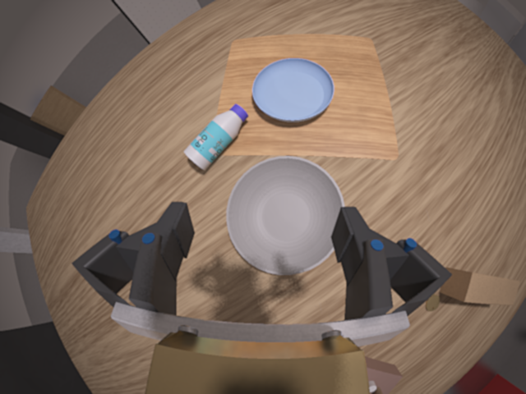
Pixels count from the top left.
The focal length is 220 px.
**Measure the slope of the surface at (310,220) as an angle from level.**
about 2°

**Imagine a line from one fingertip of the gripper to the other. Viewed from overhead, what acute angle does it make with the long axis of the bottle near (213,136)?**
about 48°

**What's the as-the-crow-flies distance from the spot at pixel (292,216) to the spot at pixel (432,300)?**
about 10 in

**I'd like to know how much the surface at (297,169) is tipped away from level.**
about 52°

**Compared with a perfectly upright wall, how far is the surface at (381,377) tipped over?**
about 89°

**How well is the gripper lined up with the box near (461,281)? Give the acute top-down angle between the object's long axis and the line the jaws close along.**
about 14°

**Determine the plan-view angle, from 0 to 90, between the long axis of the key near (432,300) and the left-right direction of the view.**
about 85°

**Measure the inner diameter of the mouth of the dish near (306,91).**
about 5 in

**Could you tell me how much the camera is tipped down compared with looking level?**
about 76°

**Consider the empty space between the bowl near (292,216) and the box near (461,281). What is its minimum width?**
about 8 in

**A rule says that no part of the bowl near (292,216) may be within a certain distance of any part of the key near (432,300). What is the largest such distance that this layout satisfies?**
about 7 in

